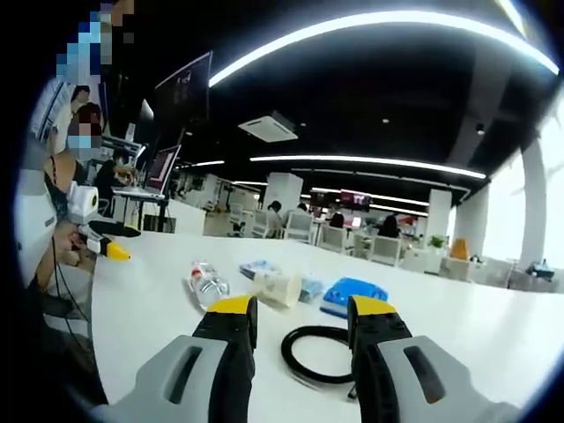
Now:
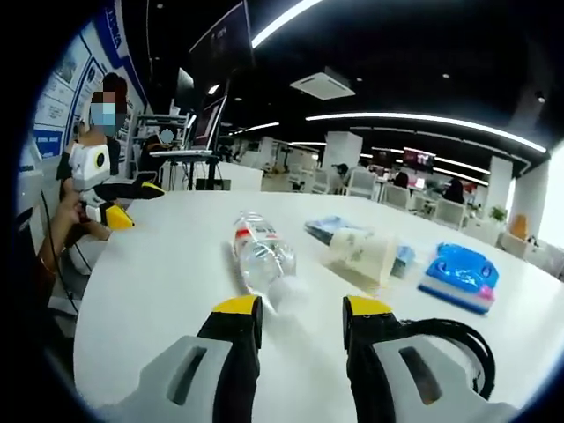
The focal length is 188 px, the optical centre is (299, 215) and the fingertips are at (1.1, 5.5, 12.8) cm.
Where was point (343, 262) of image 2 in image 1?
[262, 292]
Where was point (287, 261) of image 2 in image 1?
[224, 291]
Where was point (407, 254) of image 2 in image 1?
[314, 286]
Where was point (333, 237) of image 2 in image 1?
[255, 275]
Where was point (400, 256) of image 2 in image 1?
[307, 288]
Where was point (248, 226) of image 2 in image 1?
[200, 268]
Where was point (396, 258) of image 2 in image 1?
[301, 289]
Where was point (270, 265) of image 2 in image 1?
[214, 291]
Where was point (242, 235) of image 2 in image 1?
[196, 274]
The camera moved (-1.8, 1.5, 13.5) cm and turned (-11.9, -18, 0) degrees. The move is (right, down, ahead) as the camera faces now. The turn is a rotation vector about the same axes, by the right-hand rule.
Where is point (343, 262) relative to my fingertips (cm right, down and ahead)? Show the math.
In image 1: (262, 292)
Lens distortion: too large to triangulate
Depth by eye ~ 24.9 cm
Right of the camera ~ 6.1 cm
Down from the camera ~ 6.5 cm
From the fingertips = (right, down, depth) - fingertips = (6.1, 6.5, 24.9) - (1.1, 5.5, 12.8) = (5.0, 1.0, 12.1) cm
Between the fingers? no
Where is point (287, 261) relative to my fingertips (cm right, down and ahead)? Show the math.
In image 1: (224, 291)
Lens distortion: too large to triangulate
Depth by eye ~ 17.7 cm
Right of the camera = (x - centre x) * depth / focal length = (287 - 299) * 17.7 / 188 = -1.1 cm
Down from the camera = (y - centre y) * depth / focal length = (261 - 215) * 17.7 / 188 = 4.3 cm
From the fingertips = (right, down, depth) - fingertips = (-1.1, 4.3, 17.7) - (1.1, 5.5, 12.8) = (-2.2, -1.2, 4.9) cm
Between the fingers? no
